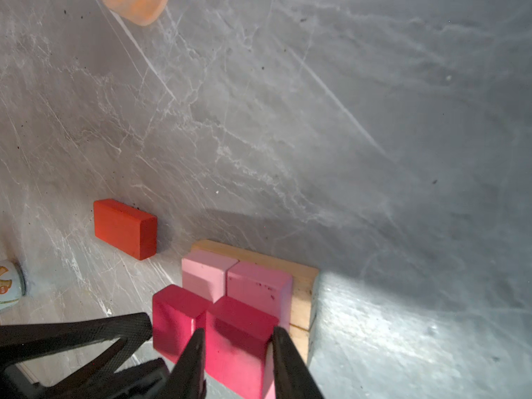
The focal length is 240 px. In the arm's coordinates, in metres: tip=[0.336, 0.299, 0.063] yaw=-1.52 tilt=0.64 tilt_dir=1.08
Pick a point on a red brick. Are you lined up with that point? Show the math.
Red brick: pixel (124, 228)
Spot straight below the gripper: (242, 335)
Offset right in the image ≈ -0.119 m
Offset up in the image ≈ 0.020 m
Image right, in the arm's axes = (cos(yaw), sin(yaw)) = (cos(-1.52), sin(-1.52)) = (0.051, -0.999)
Image up, in the arm's axes = (-sin(yaw), cos(yaw)) = (0.999, 0.051)
Move = offset right × image right + offset up × image up = -0.119 × (0.051, -0.999) + 0.020 × (0.999, 0.051) = (0.014, 0.120) m
New position = tip + move = (0.336, 0.299) + (0.014, 0.120) = (0.350, 0.419) m
Distance to move = √(0.014² + 0.120²) = 0.121 m
Lined up (within 0.02 m)? 0.121 ≥ 0.02, so no
